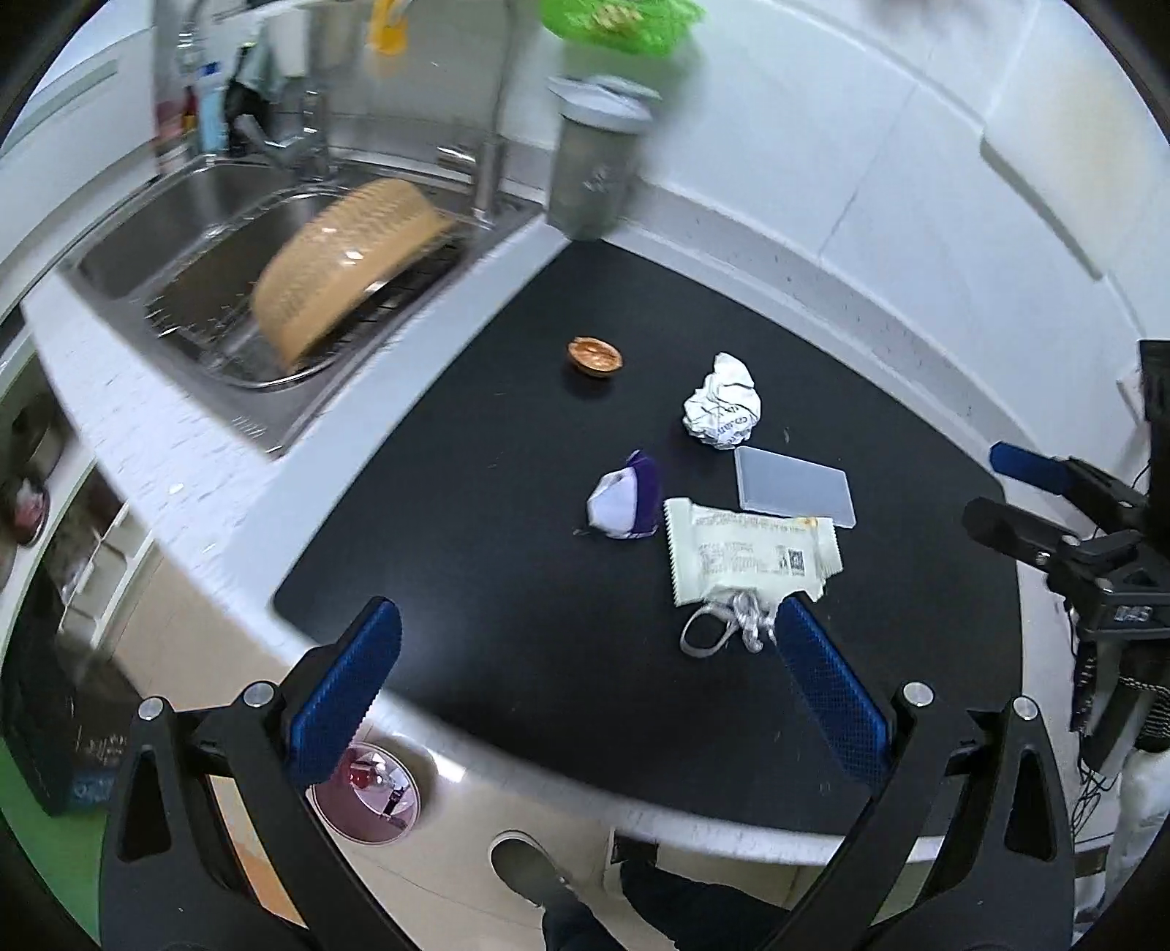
Which sits in front relative to the camera, the crumpled white paper ball or the flat cream snack wrapper at column 746, row 552?
Of the crumpled white paper ball and the flat cream snack wrapper at column 746, row 552, the lower depth value goes to the flat cream snack wrapper.

the crumpled white paper ball how wide
(in centimetres)
The width across the crumpled white paper ball works out to 4.6 centimetres.

width of the purple-and-white wrapper at column 621, row 497? (in centimetres)
The width of the purple-and-white wrapper at column 621, row 497 is 4.0 centimetres.

Figure out whether the black mat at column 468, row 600 or the tan basket is nearer the camera.
When the tan basket and the black mat are compared by distance to the camera, the closer is the black mat.

